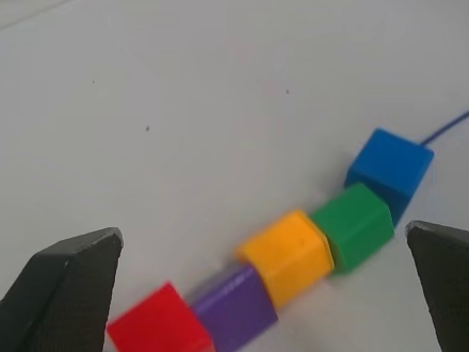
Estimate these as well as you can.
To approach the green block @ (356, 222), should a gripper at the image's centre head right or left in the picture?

Right

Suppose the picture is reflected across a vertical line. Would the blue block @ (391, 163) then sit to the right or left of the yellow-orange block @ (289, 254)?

Left

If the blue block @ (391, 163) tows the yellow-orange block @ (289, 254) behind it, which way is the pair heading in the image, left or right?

Right

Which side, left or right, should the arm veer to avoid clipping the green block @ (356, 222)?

Left

